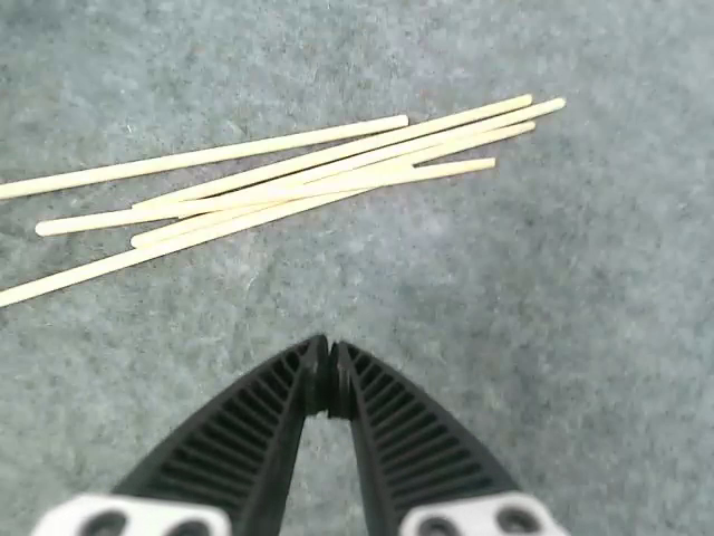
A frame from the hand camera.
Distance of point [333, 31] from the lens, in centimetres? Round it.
25 centimetres

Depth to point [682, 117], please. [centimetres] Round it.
26 centimetres

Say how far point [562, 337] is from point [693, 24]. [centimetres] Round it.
20 centimetres

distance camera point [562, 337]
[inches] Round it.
9 inches

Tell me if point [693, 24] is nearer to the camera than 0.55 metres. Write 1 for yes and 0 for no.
1

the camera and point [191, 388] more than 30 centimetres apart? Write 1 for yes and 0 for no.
0

